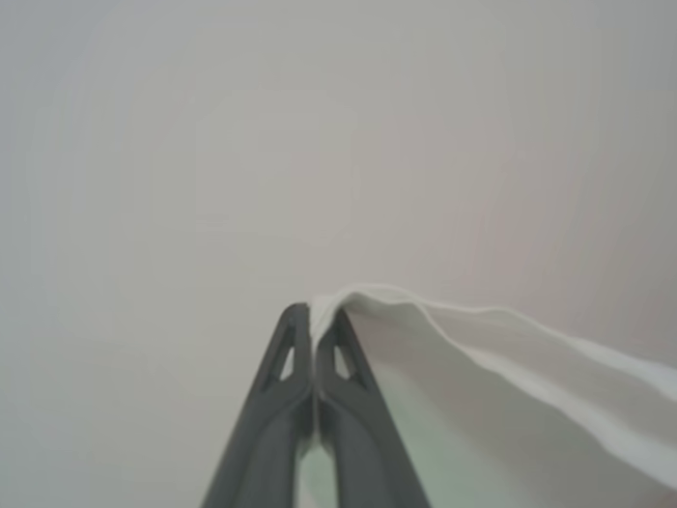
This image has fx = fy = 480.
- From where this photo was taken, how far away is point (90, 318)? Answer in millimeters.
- It's 398 millimeters away.
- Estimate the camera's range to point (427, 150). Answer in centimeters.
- Close to 38.7 centimeters.
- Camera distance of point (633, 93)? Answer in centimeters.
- Somewhere near 37.8 centimeters.
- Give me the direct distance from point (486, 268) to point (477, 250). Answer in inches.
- 0.6 inches
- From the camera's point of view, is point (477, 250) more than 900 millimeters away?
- no
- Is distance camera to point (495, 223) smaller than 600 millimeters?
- yes
